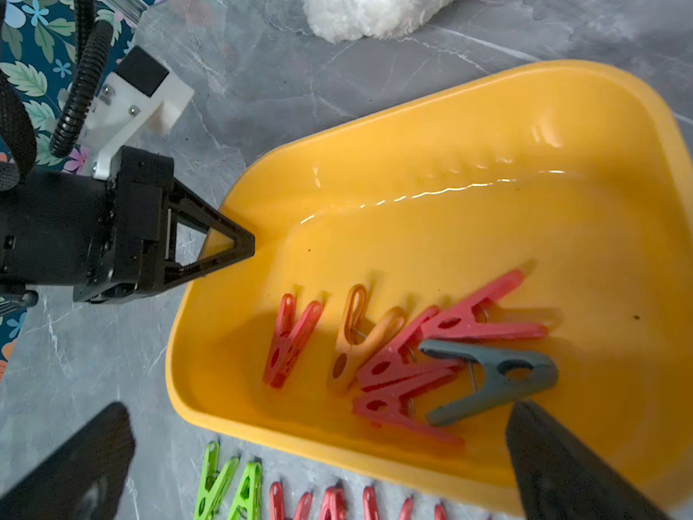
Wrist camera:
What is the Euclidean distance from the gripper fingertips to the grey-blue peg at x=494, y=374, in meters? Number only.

0.154

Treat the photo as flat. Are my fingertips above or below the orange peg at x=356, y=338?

below

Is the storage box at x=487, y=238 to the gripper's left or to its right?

right

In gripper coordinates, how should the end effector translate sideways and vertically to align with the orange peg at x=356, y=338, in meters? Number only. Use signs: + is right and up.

0.033, -0.109

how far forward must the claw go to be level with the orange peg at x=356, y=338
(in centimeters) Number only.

13.9

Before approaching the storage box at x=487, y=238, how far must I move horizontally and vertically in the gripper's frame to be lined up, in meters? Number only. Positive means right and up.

0.112, -0.039

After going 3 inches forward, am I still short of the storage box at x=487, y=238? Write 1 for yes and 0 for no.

1

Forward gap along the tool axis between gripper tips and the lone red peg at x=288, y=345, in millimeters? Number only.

148

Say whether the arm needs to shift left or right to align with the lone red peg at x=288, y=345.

left

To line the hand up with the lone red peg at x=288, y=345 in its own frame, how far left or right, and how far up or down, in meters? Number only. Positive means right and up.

-0.015, -0.125

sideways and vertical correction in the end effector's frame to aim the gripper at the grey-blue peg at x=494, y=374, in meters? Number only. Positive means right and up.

0.099, -0.081

